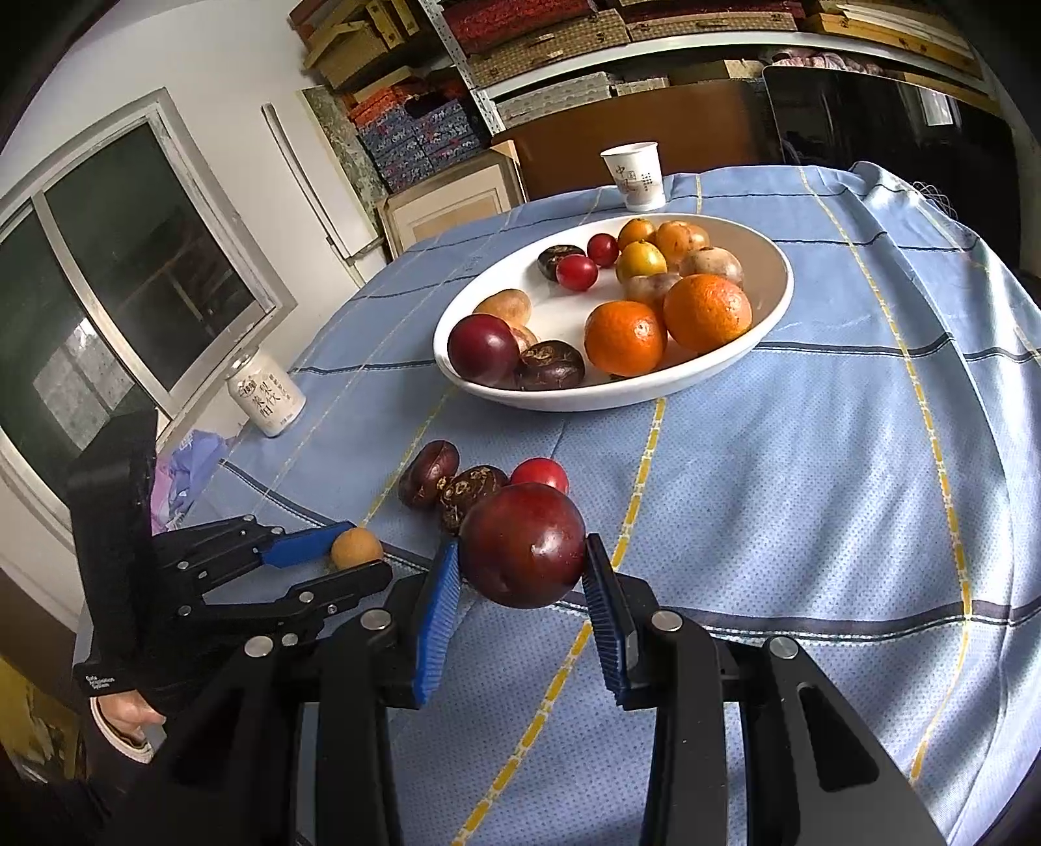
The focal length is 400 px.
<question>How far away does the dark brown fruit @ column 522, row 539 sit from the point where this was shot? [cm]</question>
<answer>That's 10.8 cm.</answer>
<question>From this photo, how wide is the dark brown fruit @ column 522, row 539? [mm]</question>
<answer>36 mm wide.</answer>
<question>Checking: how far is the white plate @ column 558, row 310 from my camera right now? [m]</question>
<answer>The white plate @ column 558, row 310 sits about 0.305 m away.</answer>
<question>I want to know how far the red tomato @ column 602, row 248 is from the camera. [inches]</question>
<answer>Estimated at 12.2 in.</answer>
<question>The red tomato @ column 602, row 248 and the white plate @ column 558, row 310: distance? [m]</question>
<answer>My estimate is 0.073 m.</answer>
